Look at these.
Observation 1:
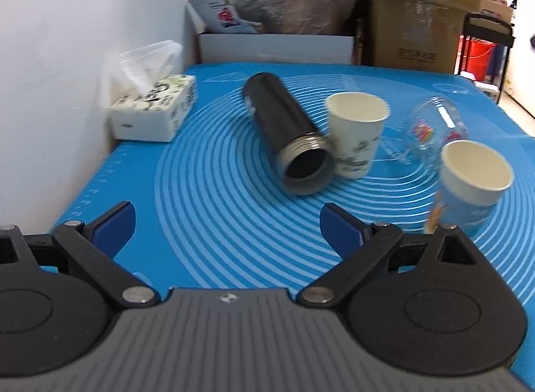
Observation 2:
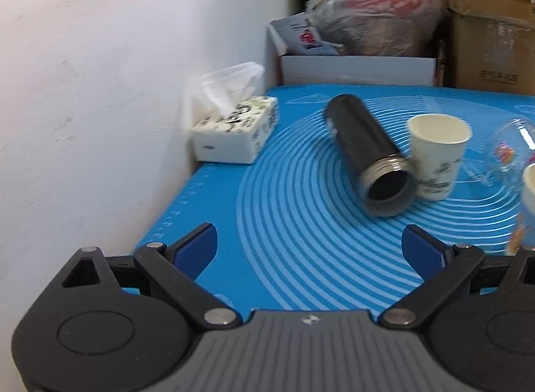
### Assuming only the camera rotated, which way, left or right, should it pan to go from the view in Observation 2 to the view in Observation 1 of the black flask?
Right.

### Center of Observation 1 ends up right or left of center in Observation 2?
Right.

